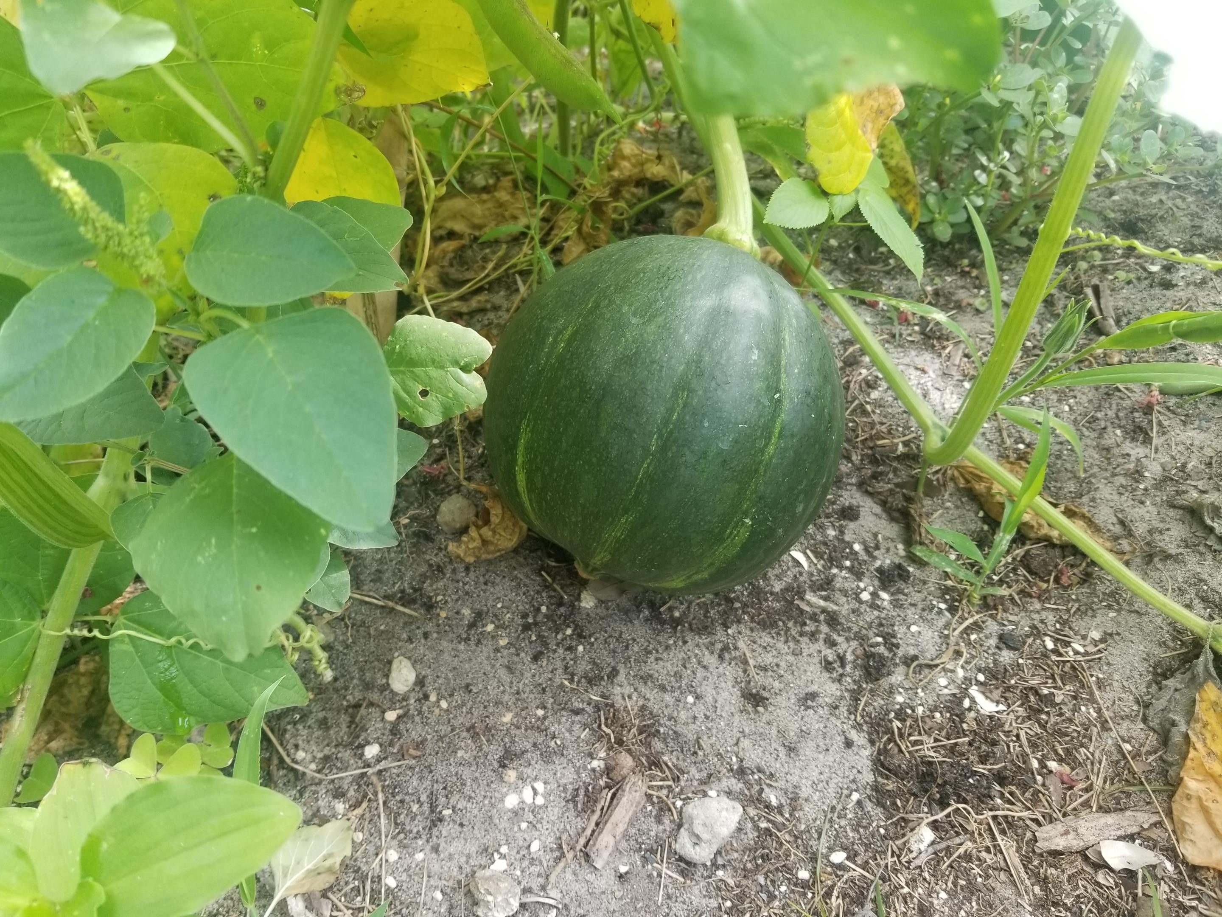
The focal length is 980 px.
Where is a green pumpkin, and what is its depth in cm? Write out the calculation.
Location: (665, 412)
Edges: (506, 329), (826, 495)
Span in pixels = sqrt((826 - 506)^2 + (495 - 329)^2) = 360 px
Physical span ≈ 18.9 cm
Depth = focal length * physical span / span in pixels = 980 * 18.9 / 360 = 51.5 cm
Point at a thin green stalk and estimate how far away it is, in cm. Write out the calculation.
Location: (1043, 251)
Edges: (947, 463), (1134, 27)
Span in pixels = sqrt((1134 - 947)^2 + (463 - 27)^2) = 474 px
Physical span ≈ 23.2 cm
Depth = focal length * physical span / span in pixels = 980 * 23.2 / 474 = 48.0 cm
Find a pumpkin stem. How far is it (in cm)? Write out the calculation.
Location: (731, 186)
Edges: (720, 115), (744, 251)
Span in pixels = sqrt((744 - 720)^2 + (251 - 115)^2) = 138 px
Physical span ≈ 8.2 cm
Depth = focal length * physical span / span in pixels = 980 * 8.2 / 138 = 58.2 cm
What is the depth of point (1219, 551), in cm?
61.1
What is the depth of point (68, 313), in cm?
30.0
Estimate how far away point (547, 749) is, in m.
0.536
